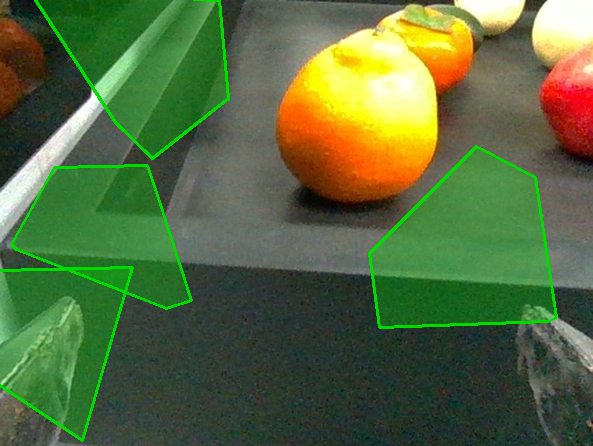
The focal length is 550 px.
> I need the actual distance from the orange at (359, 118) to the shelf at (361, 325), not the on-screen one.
125 mm
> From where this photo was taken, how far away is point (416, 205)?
316 mm
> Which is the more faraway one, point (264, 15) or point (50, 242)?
point (264, 15)
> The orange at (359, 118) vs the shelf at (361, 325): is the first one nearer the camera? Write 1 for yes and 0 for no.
0
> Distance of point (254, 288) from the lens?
175 mm
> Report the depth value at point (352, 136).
275 mm
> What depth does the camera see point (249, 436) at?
207 mm
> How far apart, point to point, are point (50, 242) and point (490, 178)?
272 mm
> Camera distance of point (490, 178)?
353 mm
